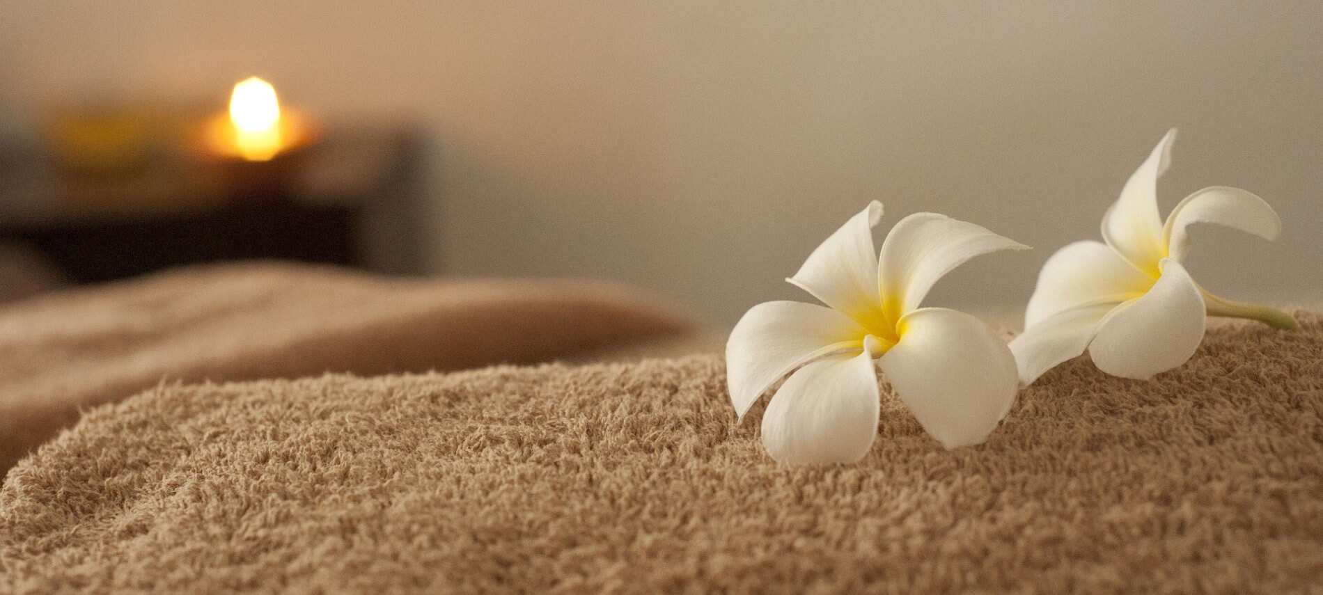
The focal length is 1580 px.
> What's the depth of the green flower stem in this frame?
Approximately 0.353 m
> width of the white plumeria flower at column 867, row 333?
Approximately 0.069 m
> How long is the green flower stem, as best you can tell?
Approximately 0.021 m
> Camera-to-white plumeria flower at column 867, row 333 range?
Approximately 0.347 m
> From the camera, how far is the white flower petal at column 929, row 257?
Approximately 0.335 m
